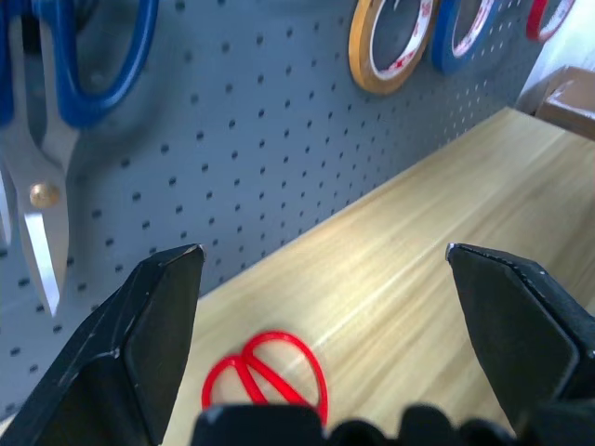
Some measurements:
camera to the spot at pixel (486, 76) distance pls
I need it in centimetres.
Answer:
48.6 centimetres
Estimate the camera's range to the spot at pixel (481, 128). I need it in centimetres.
Answer:
56.1 centimetres
How far back from the lens is the spot at pixel (162, 400) in centimetres?
Answer:
7.3 centimetres
Is the spot at pixel (526, 307) more remote from the camera than the spot at pixel (144, 35)?
Answer:
No
What is the distance between the camera and the spot at pixel (500, 64) in centimetres?
Answer:
49.4 centimetres
From this vantage point, how far off is the spot at pixel (125, 347) in centimetres?
Answer:
6.2 centimetres
